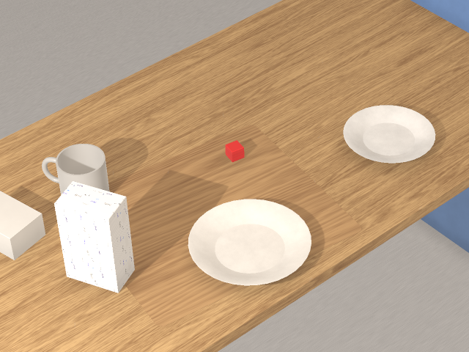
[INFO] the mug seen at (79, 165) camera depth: 2.24 metres.
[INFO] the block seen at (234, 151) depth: 2.27 metres.
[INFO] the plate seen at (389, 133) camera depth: 2.33 metres.
